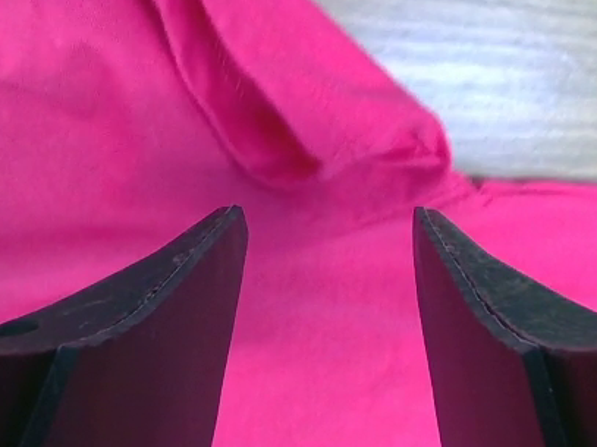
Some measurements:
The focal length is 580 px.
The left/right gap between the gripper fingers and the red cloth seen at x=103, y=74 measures 6.6cm to the left.
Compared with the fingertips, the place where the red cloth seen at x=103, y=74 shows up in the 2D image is higher.
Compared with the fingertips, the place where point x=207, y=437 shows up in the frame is lower.
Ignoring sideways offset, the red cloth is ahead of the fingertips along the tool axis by 4.3cm.
